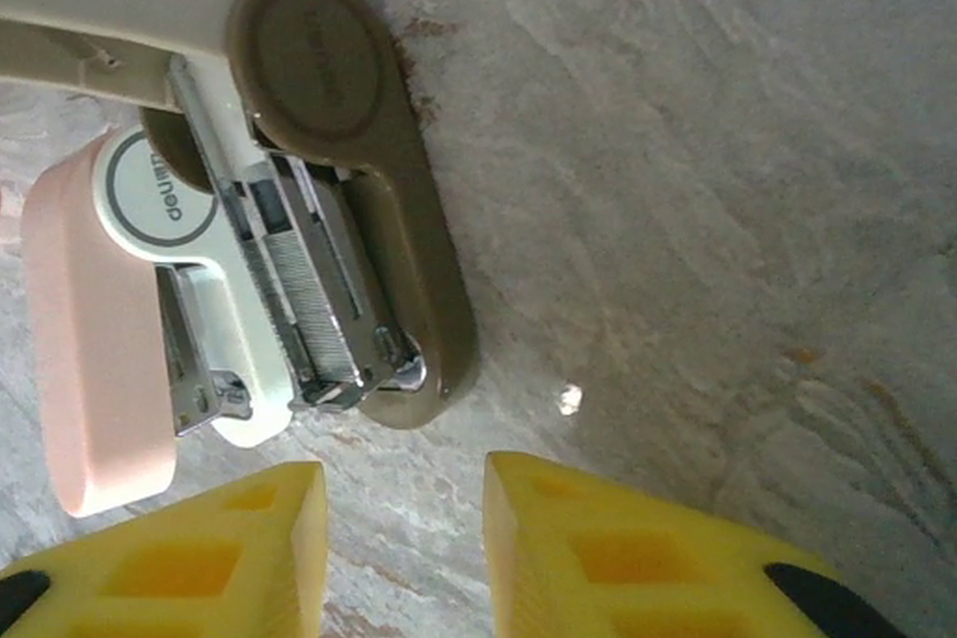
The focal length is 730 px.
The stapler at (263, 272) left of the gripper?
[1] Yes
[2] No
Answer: 1
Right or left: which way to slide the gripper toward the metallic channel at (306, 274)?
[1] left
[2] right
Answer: 1
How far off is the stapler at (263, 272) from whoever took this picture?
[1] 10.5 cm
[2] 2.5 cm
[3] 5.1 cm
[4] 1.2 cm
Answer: 1
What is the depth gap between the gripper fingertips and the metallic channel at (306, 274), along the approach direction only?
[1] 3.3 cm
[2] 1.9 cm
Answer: 2
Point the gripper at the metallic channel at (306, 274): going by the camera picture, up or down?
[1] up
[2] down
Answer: 1
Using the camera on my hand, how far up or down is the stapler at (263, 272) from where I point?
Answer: 1.9 cm up
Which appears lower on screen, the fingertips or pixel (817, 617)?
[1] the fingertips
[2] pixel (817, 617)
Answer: 2
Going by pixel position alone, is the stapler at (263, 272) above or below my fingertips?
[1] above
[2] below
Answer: 1
